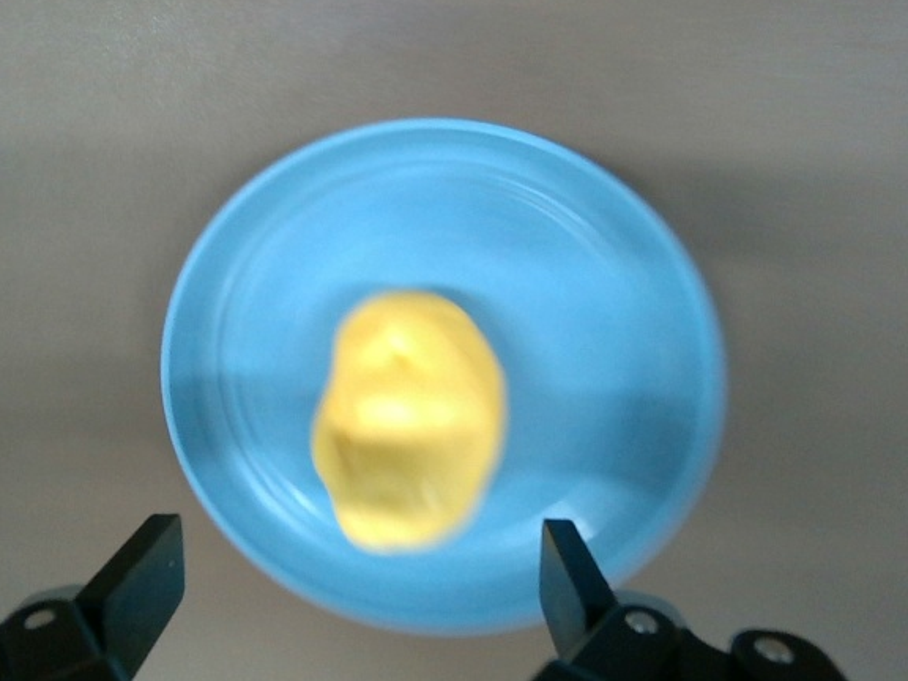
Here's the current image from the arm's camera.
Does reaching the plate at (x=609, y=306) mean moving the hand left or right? The plate at (x=609, y=306)? right.
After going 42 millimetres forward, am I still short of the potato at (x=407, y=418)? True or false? False.
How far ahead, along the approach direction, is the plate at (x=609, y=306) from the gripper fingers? The plate at (x=609, y=306) is 59 millimetres ahead.
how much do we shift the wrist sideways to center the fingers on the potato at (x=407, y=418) Estimate: 11 millimetres to the right.
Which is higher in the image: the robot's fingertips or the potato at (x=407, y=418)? In the image, the potato at (x=407, y=418) appears higher than the robot's fingertips.
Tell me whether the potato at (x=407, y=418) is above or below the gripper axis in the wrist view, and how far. The potato at (x=407, y=418) is 23 millimetres up.
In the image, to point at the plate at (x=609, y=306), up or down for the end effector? Head up to aim at the plate at (x=609, y=306).
